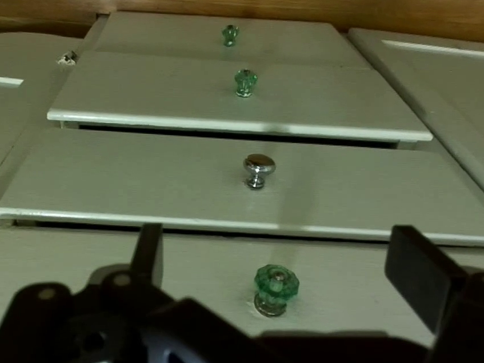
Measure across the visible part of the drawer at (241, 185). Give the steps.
Actual size ≈ 44.3 cm
Opposite edges: (16, 172), (476, 200)
Apparent size = √((476 − 16)² + (200 − 172)²) = 461 px
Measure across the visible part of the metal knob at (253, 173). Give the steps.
Actual size ≈ 3.3 cm
Opposite edges: (246, 184), (265, 156)
Apparent size = √((265 − 246)² + (184 − 156)²) = 34 px
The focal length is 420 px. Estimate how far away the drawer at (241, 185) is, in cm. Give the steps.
Depth = focal length × actual size ÷ apparent size = 420 × 44.3 ÷ 461 = 40.4 cm
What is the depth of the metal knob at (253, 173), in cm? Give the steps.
Depth = focal length × actual size ÷ apparent size = 420 × 3.3 ÷ 34 = 40.8 cm
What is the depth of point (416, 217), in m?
0.381
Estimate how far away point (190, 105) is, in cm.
50.8
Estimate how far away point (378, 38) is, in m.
0.809
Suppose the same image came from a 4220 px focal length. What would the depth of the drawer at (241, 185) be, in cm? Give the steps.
Depth = focal length × actual size ÷ apparent size = 4220 × 44.3 ÷ 461 = 405.5 cm
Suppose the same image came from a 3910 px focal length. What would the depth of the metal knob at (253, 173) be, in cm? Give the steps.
Depth = focal length × actual size ÷ apparent size = 3910 × 3.3 ÷ 34 = 379.5 cm
